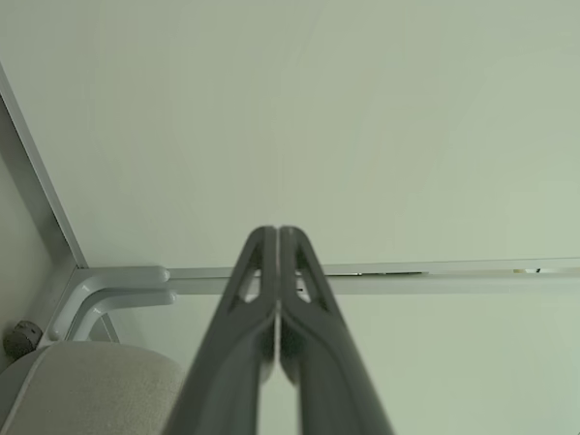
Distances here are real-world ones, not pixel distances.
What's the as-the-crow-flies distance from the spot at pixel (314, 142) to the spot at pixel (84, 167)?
approximately 0.380 metres

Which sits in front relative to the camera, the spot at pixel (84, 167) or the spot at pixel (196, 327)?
the spot at pixel (84, 167)

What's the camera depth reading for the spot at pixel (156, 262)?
approximately 0.907 metres

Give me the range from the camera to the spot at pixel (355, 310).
approximately 0.985 metres

